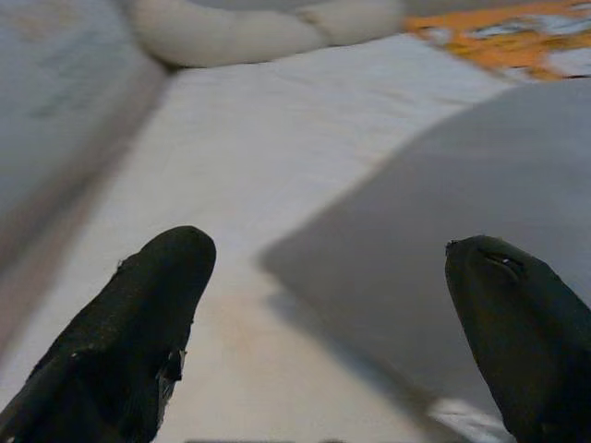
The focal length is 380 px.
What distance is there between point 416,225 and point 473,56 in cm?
76.6

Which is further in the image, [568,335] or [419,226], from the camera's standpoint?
[419,226]

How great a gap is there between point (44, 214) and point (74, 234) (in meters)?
0.043

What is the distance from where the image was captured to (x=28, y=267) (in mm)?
424

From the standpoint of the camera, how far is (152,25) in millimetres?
917

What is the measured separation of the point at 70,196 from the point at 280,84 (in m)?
0.505

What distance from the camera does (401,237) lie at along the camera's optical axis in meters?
0.242

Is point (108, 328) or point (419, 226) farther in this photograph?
point (419, 226)

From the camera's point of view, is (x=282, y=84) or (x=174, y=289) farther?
(x=282, y=84)

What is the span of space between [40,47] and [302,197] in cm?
42.4

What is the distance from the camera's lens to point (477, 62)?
81.4 cm

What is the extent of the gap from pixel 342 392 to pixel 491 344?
0.234 metres

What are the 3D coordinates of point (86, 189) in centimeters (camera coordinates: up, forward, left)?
(4.7, 54.6, 30.5)

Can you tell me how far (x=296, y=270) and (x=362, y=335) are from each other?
0.071 meters

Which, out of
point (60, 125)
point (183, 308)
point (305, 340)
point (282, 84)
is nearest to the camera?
point (183, 308)

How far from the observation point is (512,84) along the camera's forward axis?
711 mm

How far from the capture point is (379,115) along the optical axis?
67.6 centimetres

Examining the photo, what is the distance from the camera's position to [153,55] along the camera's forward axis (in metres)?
0.934

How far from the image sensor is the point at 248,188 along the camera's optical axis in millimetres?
534

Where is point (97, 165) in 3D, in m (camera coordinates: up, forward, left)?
(0.087, 0.577, 0.306)

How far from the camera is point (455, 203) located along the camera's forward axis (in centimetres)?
23.6

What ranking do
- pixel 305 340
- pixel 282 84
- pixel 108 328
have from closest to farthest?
pixel 108 328 < pixel 305 340 < pixel 282 84

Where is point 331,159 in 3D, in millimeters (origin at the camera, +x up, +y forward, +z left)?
(96, 575, -51)
